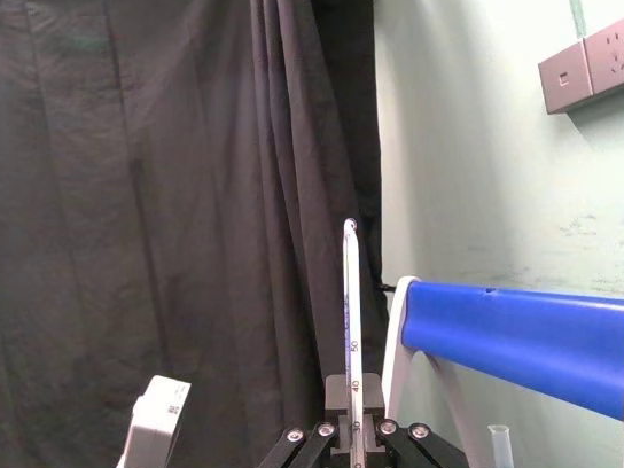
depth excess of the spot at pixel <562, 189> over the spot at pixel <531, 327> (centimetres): 41
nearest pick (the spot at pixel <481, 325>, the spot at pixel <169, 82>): spot at pixel <481, 325>
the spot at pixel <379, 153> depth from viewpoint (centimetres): 118
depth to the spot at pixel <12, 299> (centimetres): 113
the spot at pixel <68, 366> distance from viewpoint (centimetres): 114
